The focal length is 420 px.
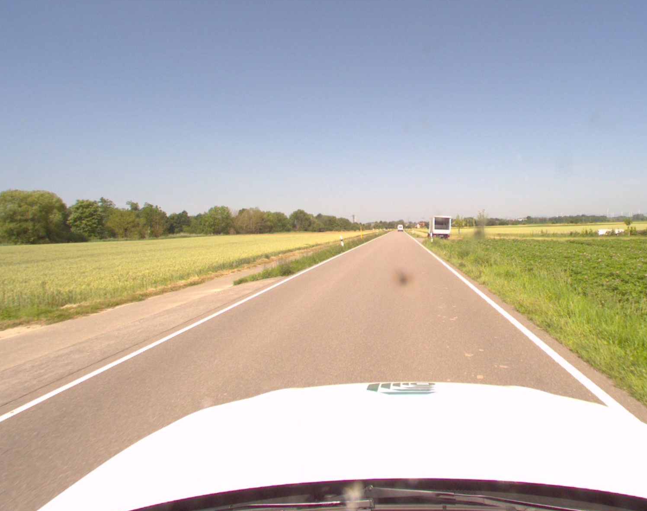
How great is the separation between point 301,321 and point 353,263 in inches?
427

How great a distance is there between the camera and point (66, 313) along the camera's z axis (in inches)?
450

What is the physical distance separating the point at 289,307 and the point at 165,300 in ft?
18.6

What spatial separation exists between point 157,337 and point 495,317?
17.4 ft

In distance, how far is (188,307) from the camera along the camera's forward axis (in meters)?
10.4

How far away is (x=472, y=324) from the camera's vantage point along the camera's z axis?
622 centimetres

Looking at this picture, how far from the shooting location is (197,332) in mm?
7256

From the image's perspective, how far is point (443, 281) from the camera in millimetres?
10910

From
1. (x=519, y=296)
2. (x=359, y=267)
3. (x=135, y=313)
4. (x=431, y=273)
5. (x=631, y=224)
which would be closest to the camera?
(x=519, y=296)

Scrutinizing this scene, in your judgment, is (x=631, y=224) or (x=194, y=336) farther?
(x=631, y=224)

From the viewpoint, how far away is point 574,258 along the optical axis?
16.7m

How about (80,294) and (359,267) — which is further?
(359,267)

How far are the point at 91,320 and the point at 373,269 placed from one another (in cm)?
824

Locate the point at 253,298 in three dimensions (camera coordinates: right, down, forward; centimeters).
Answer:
(-152, 97, 1034)

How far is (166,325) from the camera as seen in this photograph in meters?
8.18

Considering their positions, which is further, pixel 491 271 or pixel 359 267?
pixel 359 267

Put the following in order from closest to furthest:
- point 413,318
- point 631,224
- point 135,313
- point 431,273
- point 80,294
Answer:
point 413,318 → point 135,313 → point 431,273 → point 80,294 → point 631,224

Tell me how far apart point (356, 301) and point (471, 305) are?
7.43 ft

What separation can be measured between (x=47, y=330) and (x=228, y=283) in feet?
21.6

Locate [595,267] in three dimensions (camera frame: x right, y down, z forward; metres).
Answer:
(9.87, 0.47, 13.79)

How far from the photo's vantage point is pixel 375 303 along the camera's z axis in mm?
8271

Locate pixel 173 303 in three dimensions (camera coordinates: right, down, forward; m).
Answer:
(-3.81, 1.21, 12.11)

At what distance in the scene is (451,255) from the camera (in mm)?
17368
